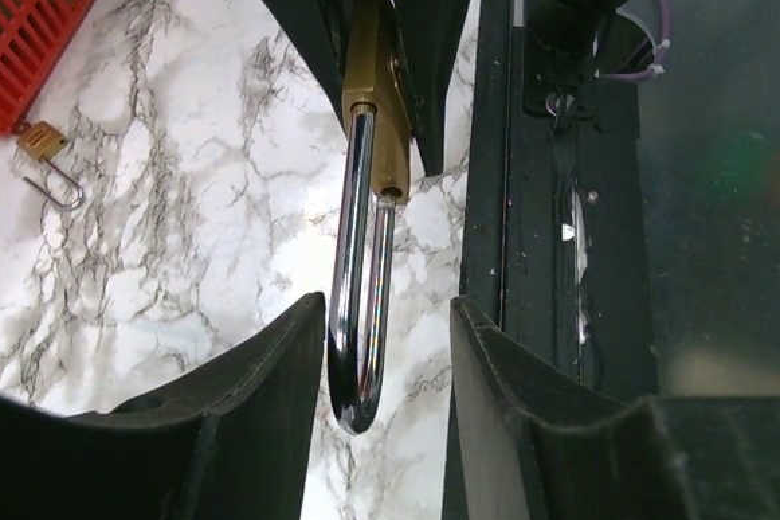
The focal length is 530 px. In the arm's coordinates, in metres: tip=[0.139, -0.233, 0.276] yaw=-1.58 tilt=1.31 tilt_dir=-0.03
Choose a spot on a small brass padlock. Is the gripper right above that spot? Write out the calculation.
Small brass padlock: pixel (40, 141)
Spot straight below the gripper: (379, 418)
Error right in the picture: about -0.286 m
Error up in the picture: about 0.215 m
Picture right, in the arm's axes = (cos(yaw), sin(yaw)) = (cos(-1.58), sin(-1.58)) = (-0.009, -1.000)
Picture up, in the arm's axes = (-sin(yaw), cos(yaw)) = (1.000, -0.009)
Move = error right * picture right + error up * picture up = -0.286 * (-0.009, -1.000) + 0.215 * (1.000, -0.009) = (0.218, 0.284) m
Target = tip + move = (0.139, -0.233) + (0.218, 0.284) = (0.357, 0.051) m
Length of the move = sqrt(0.218^2 + 0.284^2) = 0.358 m
Lined up (within 0.02 m)? 0.358 >= 0.02, so no
